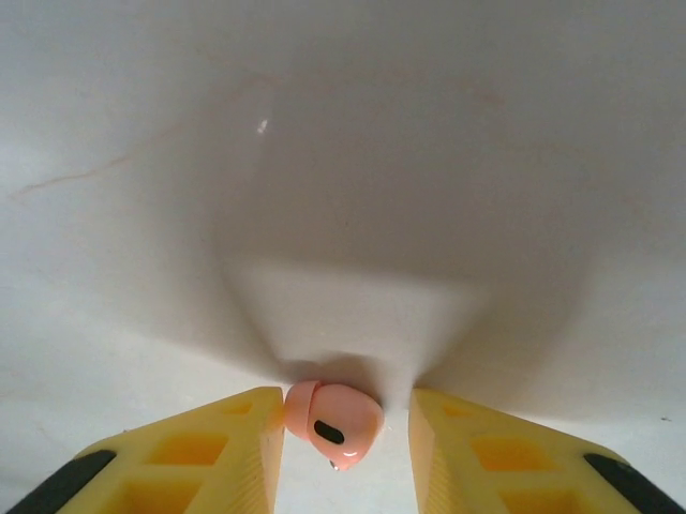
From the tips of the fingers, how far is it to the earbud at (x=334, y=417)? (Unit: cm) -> 0.8
